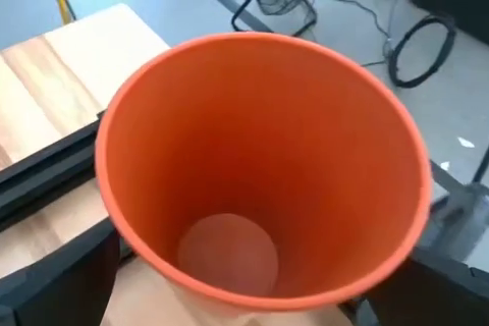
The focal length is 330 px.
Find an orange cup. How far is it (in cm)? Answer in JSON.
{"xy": [261, 157], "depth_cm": 12.1}
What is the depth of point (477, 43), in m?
1.60
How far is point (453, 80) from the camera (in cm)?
146.2
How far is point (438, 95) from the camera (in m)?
1.41
